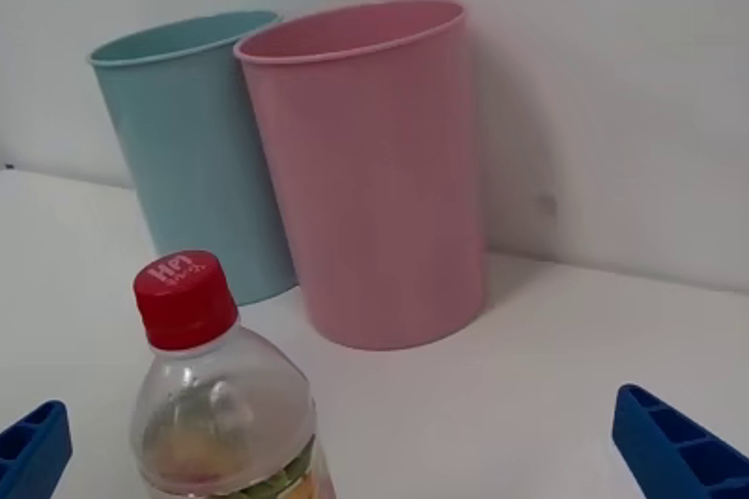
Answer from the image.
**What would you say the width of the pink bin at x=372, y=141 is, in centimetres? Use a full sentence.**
The pink bin at x=372, y=141 is approximately 14.1 cm in width.

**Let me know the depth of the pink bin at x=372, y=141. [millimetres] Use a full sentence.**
The pink bin at x=372, y=141 has a depth from the camera of 466 mm.

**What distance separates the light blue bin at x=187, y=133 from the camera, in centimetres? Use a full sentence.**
The range from the camera to the light blue bin at x=187, y=133 is 56.1 cm.

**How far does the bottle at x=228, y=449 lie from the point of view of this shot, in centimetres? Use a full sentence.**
Looking through the camera, the bottle at x=228, y=449 is about 24.6 cm away.

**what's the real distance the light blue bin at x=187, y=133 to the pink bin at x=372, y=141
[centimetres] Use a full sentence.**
The distance separating the light blue bin at x=187, y=133 and the pink bin at x=372, y=141 is roughly 16.7 cm.

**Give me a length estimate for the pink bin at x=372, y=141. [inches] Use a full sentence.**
The object referred to as the pink bin at x=372, y=141 is roughly 10.5 in long.

